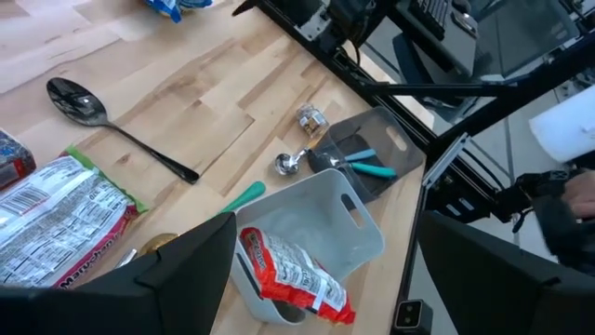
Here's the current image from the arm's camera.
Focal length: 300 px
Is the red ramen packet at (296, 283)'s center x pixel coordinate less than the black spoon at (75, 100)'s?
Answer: no
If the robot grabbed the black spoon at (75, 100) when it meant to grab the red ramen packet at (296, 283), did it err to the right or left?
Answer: left
